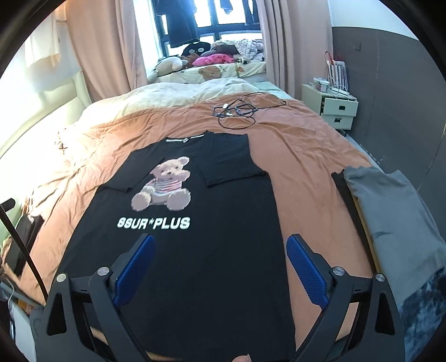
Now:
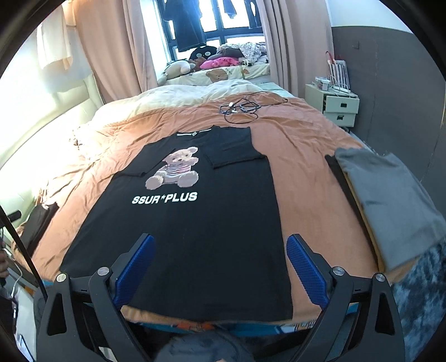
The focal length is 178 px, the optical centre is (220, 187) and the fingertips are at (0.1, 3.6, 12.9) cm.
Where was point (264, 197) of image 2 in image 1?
[267, 227]
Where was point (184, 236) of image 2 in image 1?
[177, 275]
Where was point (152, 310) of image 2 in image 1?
[151, 350]
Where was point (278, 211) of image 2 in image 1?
[282, 243]
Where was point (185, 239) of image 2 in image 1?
[179, 279]
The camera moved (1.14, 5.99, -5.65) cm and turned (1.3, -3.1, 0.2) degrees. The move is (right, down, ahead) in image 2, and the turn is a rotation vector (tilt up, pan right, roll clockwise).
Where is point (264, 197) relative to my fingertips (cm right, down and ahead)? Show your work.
In image 1: (267, 227)
Lens distortion: small
Corrected for the turn = (267, 227) rotated by (-1.3, 3.1, -0.2) degrees = (278, 232)
Parallax in y = 232 - 197 = 35 px
Pixels from centre = 232 - 187 = 45 px
Depth = (focal length * move down - pixels from centre * move ahead) / parallax = (178 * 5.99 - 45 * (-5.65)) / 35 = (1066.22 - (-254.25)) / 35 = 1320.47 / 35 = 37.7 cm
Right of the camera = (x - centre x) * depth / focal length = (264 - 220) * 37.7 / 178 = 9.3 cm
Down from the camera = (y - centre y) * depth / focal length = (197 - 187) * 37.7 / 178 = 2.1 cm
Offset = (right, down, depth) - fingertips = (9.3, 2.1, 37.7) - (0.1, 3.6, 12.9) = (9.2, -1.5, 24.8) cm
Between the fingers? no
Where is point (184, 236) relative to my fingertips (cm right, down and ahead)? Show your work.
In image 1: (177, 275)
Lens distortion: too large to triangulate
Depth ~ 33.0 cm
Right of the camera ~ -7.0 cm
Down from the camera ~ 9.5 cm
Offset = (right, down, depth) - fingertips = (-7.0, 9.5, 33.0) - (0.1, 3.6, 12.9) = (-7.1, 5.9, 20.1) cm
Between the fingers? no
